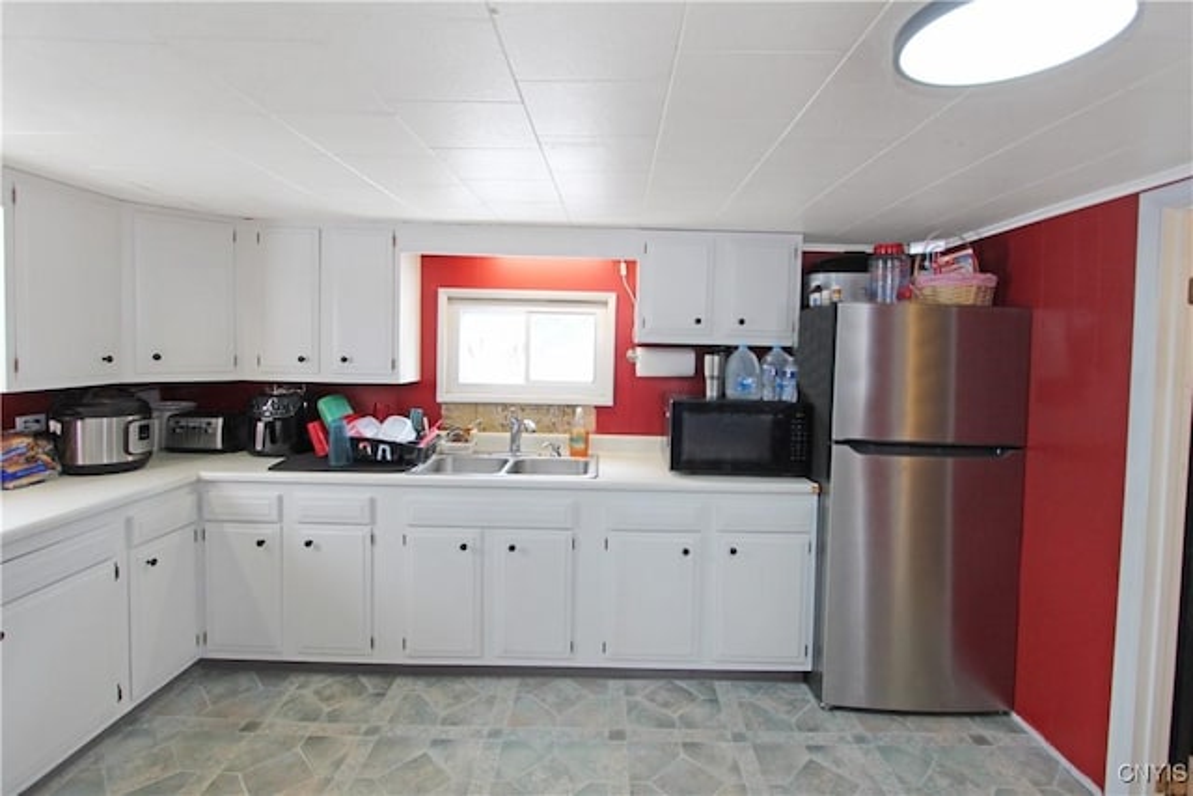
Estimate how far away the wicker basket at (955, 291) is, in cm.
236.1
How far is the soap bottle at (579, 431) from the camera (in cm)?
306.2
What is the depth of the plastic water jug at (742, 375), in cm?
285.5
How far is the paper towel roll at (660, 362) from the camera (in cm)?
303.7
